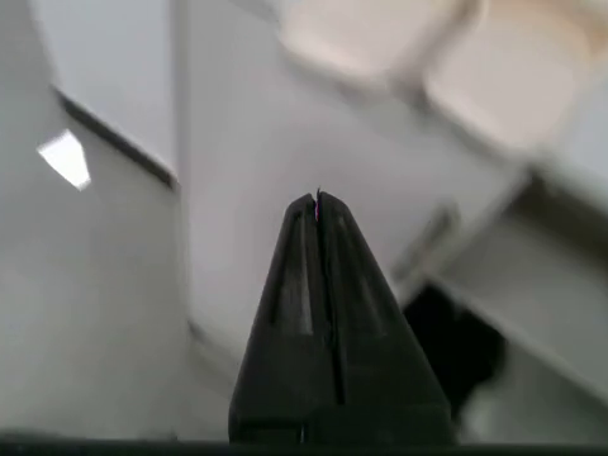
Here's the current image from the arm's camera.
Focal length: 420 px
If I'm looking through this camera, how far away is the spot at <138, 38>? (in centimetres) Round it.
The distance between the lens and the spot at <138, 38> is 68 centimetres.
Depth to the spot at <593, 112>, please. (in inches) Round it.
Seen from the camera, the spot at <593, 112> lies at a depth of 12 inches.
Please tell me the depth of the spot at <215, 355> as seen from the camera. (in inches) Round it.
The spot at <215, 355> sits 34 inches from the camera.
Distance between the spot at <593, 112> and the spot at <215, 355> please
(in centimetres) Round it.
The segment joining the spot at <593, 112> and the spot at <215, 355> has a length of 77 centimetres.
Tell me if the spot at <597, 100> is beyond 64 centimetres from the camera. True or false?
false
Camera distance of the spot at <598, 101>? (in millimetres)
Seen from the camera, the spot at <598, 101> lies at a depth of 301 millimetres.
